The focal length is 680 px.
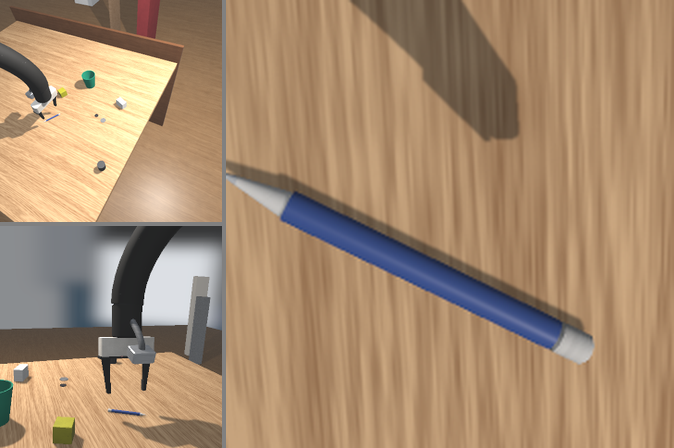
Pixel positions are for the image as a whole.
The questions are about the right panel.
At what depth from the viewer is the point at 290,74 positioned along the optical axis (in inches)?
5.58

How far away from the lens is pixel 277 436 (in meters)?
0.164

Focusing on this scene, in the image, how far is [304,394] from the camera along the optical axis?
16.1 centimetres

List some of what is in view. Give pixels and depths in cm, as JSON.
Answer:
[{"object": "pen", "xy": [420, 269], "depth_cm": 14.7}]

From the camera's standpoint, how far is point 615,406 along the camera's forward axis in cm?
16.6

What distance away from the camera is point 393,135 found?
0.146m
